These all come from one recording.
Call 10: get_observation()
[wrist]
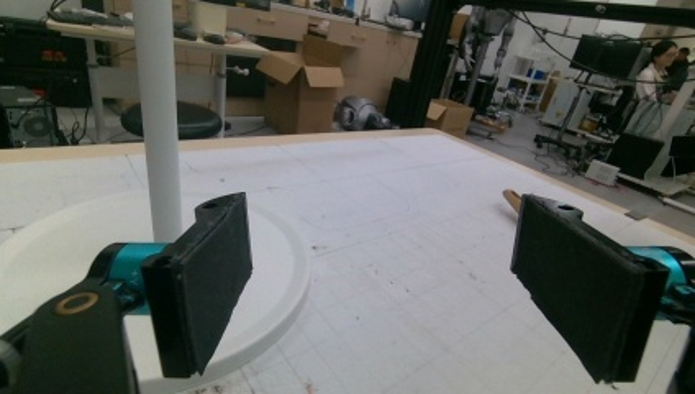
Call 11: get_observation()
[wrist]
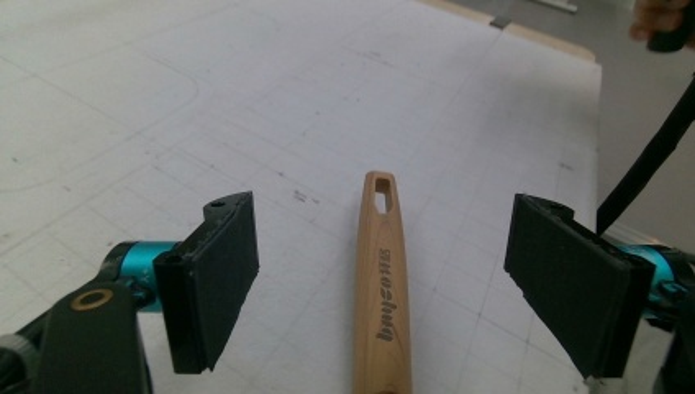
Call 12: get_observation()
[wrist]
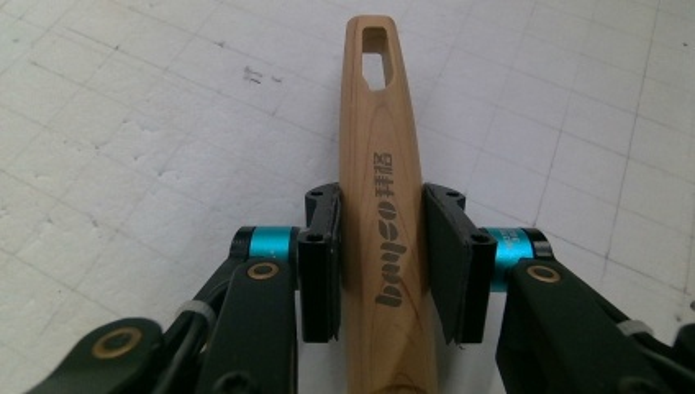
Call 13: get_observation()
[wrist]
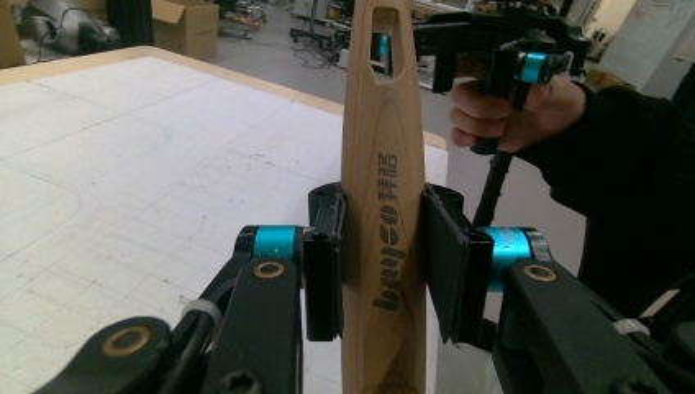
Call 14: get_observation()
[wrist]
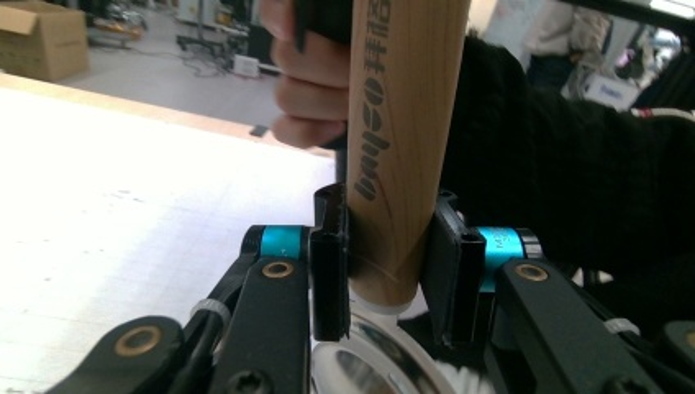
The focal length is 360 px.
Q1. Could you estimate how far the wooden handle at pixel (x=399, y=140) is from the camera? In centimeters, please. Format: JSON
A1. {"value_cm": 7.9}

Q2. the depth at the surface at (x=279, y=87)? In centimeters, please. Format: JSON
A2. {"value_cm": 16.3}

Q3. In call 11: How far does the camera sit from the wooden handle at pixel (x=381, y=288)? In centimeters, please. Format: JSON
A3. {"value_cm": 14.5}

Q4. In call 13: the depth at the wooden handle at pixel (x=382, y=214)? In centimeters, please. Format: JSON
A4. {"value_cm": 8.4}

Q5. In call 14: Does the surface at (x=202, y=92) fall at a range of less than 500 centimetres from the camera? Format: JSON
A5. {"value": true}

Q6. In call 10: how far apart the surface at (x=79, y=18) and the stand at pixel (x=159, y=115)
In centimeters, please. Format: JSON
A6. {"value_cm": 154.7}

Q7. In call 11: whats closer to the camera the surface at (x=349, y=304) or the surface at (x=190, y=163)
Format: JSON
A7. {"value": "surface at (x=349, y=304)"}

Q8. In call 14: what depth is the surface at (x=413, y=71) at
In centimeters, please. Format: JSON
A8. {"value_cm": 7.2}

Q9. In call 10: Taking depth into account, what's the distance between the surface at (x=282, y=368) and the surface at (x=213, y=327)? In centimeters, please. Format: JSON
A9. {"value_cm": 15.0}

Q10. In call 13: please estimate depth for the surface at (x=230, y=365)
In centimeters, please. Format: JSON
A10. {"value_cm": 4.9}

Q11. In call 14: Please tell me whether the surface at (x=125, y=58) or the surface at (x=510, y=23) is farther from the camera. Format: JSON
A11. {"value": "surface at (x=510, y=23)"}

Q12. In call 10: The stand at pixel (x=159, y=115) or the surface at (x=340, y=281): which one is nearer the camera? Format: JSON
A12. {"value": "stand at pixel (x=159, y=115)"}

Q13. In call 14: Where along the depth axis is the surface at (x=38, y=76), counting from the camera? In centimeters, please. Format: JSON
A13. {"value_cm": 199.5}

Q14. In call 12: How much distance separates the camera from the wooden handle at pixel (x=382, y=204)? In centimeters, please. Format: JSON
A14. {"value_cm": 8.1}

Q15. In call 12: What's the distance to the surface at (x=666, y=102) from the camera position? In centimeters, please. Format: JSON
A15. {"value_cm": 13.2}

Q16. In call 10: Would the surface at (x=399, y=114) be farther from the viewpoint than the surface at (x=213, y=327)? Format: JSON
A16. {"value": true}

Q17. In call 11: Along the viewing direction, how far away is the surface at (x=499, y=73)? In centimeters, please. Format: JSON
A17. {"value_cm": 35.1}

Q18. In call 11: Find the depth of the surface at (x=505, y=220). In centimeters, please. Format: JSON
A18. {"value_cm": 21.3}

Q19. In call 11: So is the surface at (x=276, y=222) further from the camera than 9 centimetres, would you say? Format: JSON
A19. {"value": true}

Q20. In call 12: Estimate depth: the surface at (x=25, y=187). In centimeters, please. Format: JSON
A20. {"value_cm": 11.6}

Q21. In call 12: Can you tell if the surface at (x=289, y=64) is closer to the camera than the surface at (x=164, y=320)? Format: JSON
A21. {"value": false}

